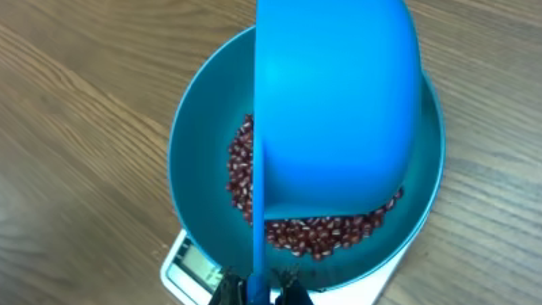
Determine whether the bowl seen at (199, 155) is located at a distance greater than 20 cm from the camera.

Yes.

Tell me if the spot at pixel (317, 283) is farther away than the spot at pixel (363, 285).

No.

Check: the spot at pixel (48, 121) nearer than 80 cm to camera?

Yes.

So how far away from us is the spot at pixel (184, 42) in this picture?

42.9 cm.

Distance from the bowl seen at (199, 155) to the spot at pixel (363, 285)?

14.3 cm.

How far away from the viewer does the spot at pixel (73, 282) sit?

41.2 cm.

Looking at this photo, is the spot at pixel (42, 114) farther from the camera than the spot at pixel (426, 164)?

Yes.

